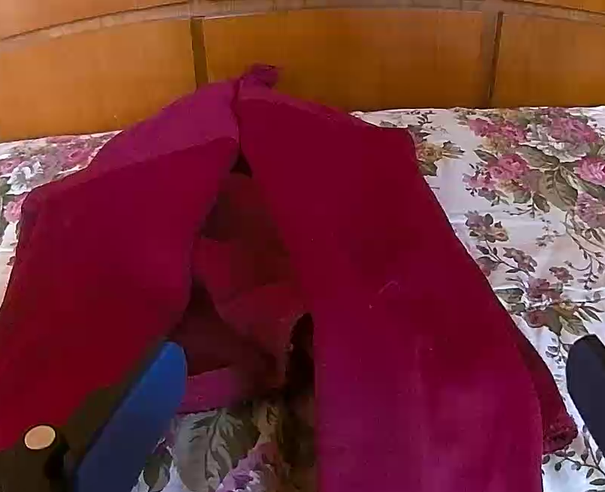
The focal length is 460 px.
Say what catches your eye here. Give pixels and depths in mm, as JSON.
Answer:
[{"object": "dark red garment", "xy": [374, 312], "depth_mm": 219}]

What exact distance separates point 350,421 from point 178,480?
0.096 m

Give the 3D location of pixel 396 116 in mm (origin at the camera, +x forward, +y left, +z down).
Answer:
(505, -106, -147)

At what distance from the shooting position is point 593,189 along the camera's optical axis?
15.31 inches

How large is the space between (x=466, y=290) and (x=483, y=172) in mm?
192

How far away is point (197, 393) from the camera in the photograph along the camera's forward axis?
22.9cm

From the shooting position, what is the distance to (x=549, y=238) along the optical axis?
0.336 metres

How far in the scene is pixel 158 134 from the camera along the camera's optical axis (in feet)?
1.369

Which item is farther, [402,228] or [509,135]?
[509,135]

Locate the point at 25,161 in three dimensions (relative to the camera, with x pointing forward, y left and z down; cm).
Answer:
(48.5, 34.3, -9.4)

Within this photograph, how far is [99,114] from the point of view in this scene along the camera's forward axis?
604 mm

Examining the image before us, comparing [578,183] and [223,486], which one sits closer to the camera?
[223,486]

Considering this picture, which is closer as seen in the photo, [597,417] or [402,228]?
[597,417]

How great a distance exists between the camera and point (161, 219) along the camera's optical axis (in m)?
0.331

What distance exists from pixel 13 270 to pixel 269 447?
250 millimetres

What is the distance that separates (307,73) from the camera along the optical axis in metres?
0.572

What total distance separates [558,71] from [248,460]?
0.630m

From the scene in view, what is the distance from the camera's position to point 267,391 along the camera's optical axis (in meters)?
0.238
